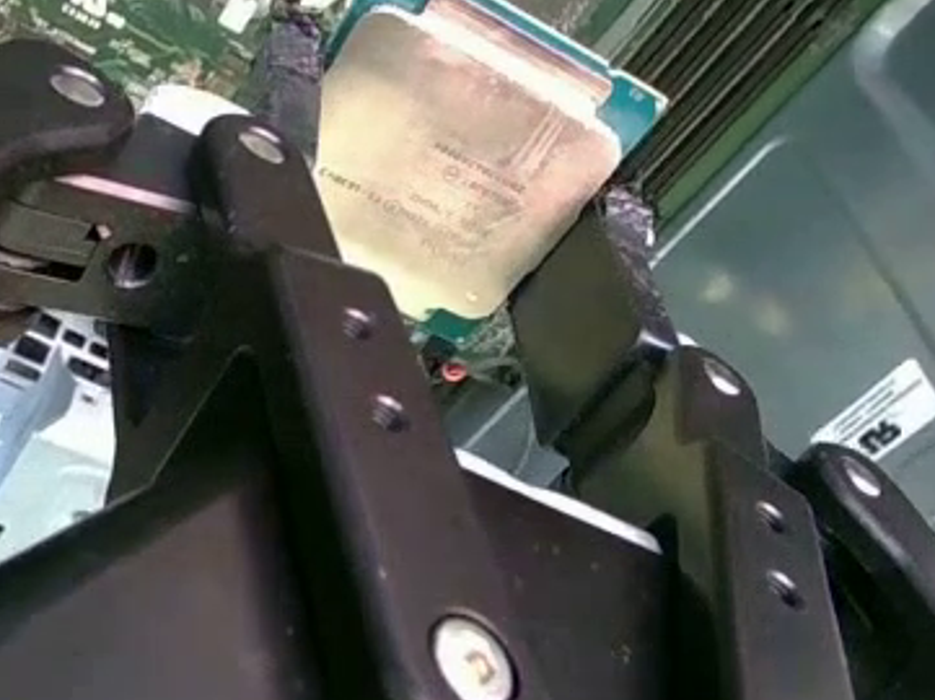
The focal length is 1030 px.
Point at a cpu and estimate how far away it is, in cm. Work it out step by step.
Position in the image: (480, 138)
Edge pixels: (322, 71), (568, 225)
Span in the image = √((568 − 322)² + (225 − 71)²) = 290 px
Real span ≈ 4.2 cm
Depth = focal length × real span / span in the image = 1030 × 4.2 / 290 = 14.9 cm
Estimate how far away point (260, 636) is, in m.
0.065
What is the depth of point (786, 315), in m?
0.258
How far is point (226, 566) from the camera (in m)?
0.068
